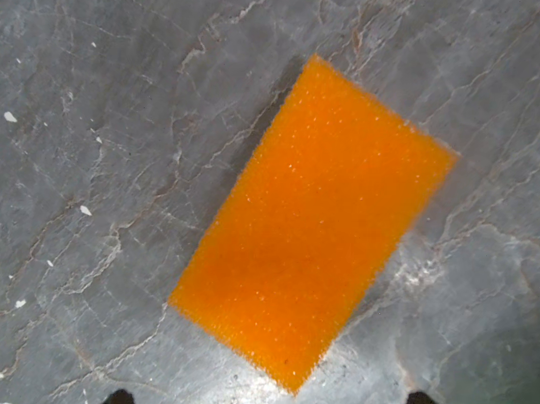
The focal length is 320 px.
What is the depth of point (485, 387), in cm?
14.9
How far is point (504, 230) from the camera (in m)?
0.142
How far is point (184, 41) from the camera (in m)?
0.146
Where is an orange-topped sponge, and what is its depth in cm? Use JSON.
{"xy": [310, 225], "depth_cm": 13.0}
